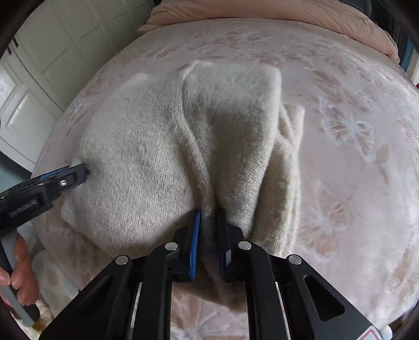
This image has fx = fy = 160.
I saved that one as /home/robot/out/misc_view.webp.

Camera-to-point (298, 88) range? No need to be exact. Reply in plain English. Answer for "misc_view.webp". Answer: I'd estimate 9 inches.
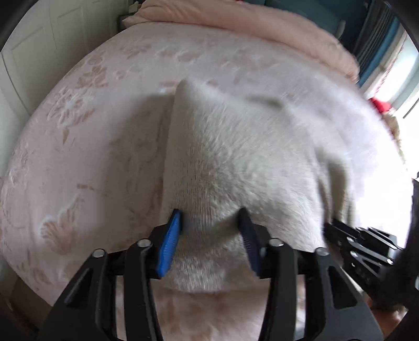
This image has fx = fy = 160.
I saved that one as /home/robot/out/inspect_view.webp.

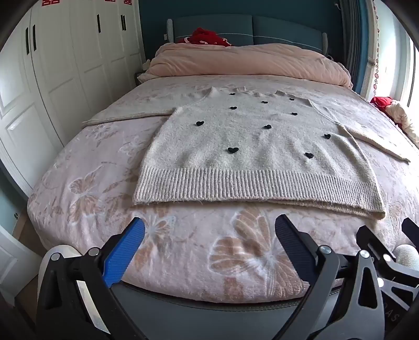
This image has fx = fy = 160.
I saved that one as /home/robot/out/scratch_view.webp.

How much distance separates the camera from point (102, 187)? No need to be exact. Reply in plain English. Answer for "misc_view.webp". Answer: It's about 5 inches away.
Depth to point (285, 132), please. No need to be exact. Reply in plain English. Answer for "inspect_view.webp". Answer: About 6 inches.
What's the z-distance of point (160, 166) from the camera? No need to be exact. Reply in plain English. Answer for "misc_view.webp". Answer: It's 5 inches away.
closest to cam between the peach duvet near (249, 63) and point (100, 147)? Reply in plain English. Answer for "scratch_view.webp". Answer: That's point (100, 147).
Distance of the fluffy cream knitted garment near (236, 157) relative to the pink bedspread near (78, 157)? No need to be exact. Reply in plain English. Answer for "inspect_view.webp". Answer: My estimate is 8 inches.
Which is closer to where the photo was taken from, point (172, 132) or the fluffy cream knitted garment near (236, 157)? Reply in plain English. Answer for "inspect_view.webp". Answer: Closer: the fluffy cream knitted garment near (236, 157)
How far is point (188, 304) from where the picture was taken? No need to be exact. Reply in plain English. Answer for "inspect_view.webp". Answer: That's 5 inches.
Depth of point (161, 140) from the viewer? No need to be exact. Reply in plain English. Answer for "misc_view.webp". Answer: It's 5 inches away.
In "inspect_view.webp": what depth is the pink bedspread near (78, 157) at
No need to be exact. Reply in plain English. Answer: Roughly 6 inches from the viewpoint.
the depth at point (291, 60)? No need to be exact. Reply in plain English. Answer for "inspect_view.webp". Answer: Around 20 inches.
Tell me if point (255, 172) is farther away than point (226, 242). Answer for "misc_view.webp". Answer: Yes.
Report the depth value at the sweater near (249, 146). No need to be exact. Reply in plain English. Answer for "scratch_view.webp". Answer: Its depth is about 12 inches.
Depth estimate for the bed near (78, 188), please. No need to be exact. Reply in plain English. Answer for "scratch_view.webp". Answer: Around 9 inches.
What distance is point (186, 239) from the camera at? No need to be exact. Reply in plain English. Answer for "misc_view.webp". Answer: 3 inches from the camera.
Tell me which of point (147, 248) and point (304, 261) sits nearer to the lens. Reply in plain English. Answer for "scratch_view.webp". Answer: Point (304, 261), it seems.
